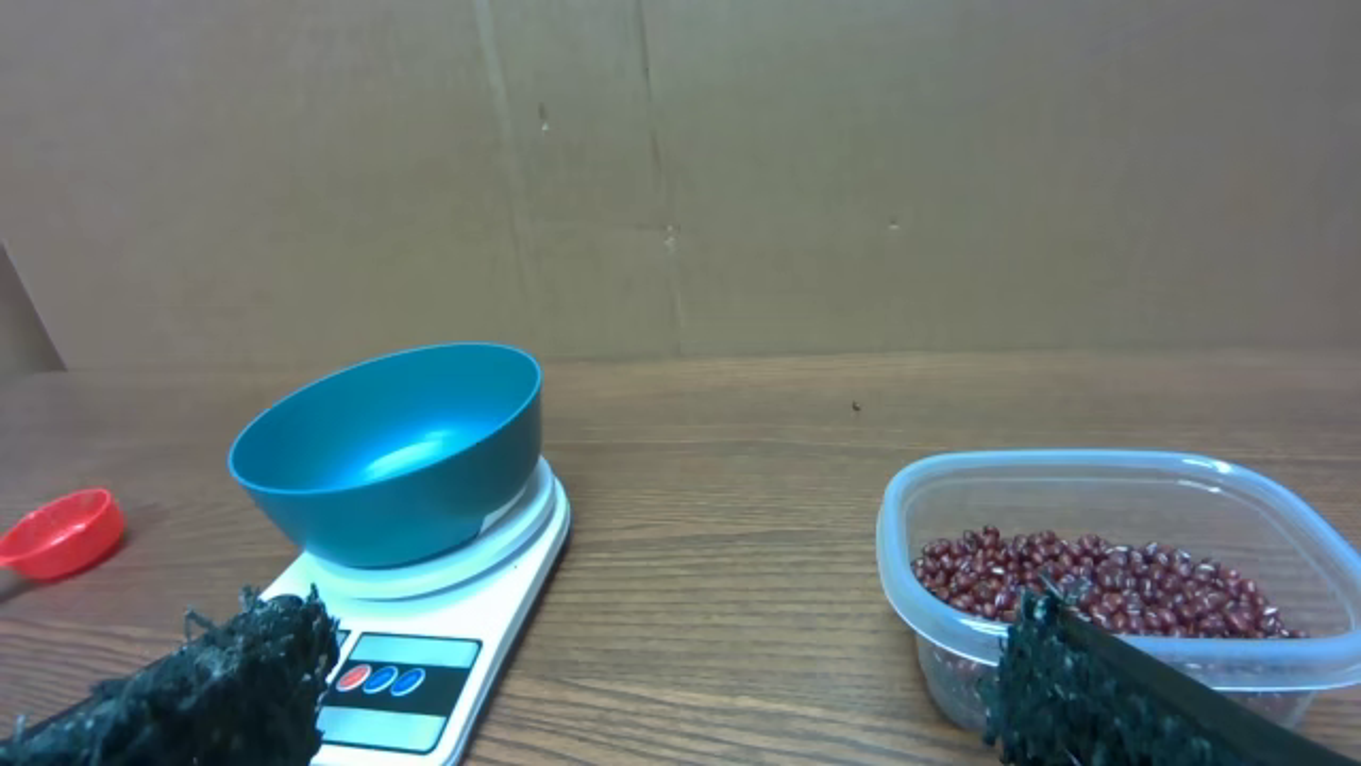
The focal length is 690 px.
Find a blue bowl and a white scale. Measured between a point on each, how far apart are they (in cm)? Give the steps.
Blue bowl: at (385, 479), depth ≈ 31.0 cm
White scale: at (432, 615), depth ≈ 34.1 cm
Difference in the image plane ≈ 7.3 cm
Depth difference = 34.1 - 31.0 = 3.1 cm
Distance = √(difference in the image plane² + depth difference²) = √(7.3² + 3.1²) = 7.9 cm
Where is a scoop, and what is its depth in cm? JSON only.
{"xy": [58, 541], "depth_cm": 44.4}
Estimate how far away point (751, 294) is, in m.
0.614
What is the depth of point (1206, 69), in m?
0.467
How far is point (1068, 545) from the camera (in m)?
0.309
